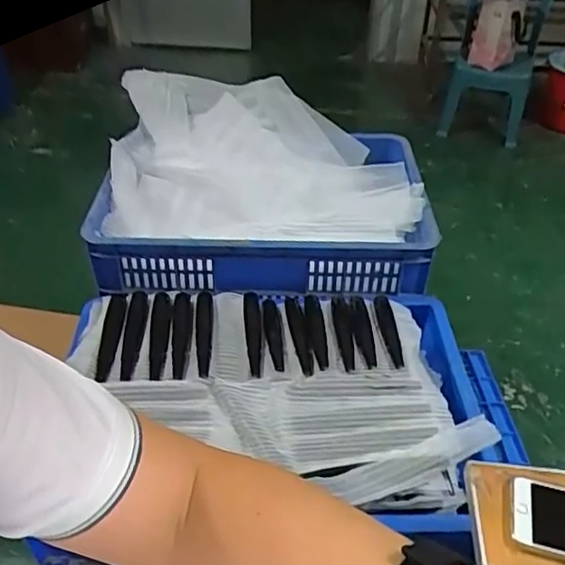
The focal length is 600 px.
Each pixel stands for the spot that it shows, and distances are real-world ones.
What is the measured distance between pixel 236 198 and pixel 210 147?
115 mm

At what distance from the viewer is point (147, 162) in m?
1.14

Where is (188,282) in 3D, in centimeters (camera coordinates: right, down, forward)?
(-15.7, 0.1, 100.4)

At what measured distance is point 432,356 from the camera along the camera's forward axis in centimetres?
95.1

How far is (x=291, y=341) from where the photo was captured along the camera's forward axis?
2.838 ft

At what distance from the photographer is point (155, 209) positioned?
100.3 centimetres

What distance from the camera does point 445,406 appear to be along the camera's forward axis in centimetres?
79.0

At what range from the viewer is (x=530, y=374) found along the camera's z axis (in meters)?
1.63

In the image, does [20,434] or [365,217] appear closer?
[20,434]

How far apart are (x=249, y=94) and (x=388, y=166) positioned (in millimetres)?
343

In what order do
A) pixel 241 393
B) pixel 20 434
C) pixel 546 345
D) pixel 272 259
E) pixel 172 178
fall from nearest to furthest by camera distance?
pixel 20 434
pixel 241 393
pixel 272 259
pixel 172 178
pixel 546 345

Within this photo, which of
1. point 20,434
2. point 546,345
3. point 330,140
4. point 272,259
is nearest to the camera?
point 20,434

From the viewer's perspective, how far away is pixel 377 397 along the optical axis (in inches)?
31.11

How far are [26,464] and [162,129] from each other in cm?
96.8

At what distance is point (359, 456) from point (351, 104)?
7.687 ft

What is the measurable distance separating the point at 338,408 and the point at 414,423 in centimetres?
9.9

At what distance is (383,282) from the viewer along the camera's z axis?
41.64 inches

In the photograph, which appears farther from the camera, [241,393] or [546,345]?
[546,345]

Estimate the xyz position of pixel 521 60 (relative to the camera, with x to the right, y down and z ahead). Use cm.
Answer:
(104.2, -96.8, 260.2)

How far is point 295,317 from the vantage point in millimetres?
924

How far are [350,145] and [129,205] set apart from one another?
452 mm

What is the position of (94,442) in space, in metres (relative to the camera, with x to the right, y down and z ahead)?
(-0.098, 0.083, 0.312)

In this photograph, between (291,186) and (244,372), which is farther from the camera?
(291,186)
